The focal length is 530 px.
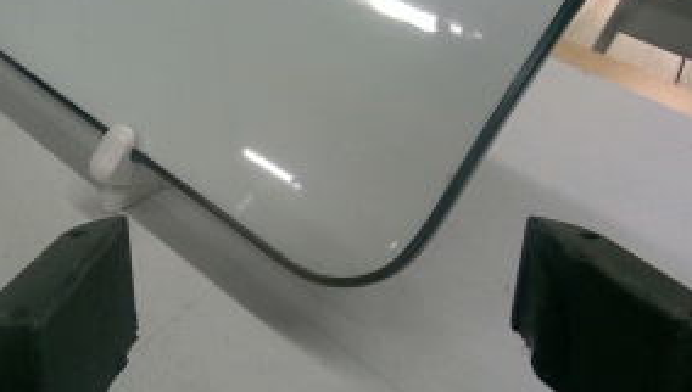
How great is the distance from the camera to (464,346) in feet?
0.645

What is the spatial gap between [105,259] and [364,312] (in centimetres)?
12.9

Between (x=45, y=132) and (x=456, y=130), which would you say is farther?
(x=45, y=132)

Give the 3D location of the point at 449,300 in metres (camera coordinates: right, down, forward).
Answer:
(0.039, 0.041, 0.211)

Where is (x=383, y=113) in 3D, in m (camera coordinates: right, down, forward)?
(0.011, -0.026, 0.170)

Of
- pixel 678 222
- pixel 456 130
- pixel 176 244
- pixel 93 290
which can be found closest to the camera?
pixel 93 290

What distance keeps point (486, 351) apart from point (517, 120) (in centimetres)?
17.1

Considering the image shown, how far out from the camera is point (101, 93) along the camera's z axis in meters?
0.201

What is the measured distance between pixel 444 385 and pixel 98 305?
0.136 m

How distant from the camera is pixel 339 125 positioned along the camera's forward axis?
0.568 feet

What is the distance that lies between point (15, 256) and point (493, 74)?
0.174m

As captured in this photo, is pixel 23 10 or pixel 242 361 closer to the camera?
pixel 242 361

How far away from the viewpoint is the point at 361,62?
17.4 centimetres

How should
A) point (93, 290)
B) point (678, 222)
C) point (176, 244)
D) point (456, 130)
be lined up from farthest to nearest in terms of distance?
point (678, 222) → point (176, 244) → point (456, 130) → point (93, 290)

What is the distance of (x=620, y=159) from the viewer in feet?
1.037

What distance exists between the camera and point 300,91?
178 mm

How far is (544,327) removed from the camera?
0.094 m

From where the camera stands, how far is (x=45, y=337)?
0.197 ft

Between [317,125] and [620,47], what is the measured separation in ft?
6.657

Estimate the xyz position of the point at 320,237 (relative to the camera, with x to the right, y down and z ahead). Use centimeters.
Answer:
(-0.9, 1.3, 17.0)

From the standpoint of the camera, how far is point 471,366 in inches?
7.52

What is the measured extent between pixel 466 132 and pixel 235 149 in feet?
0.250

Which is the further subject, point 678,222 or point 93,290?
point 678,222
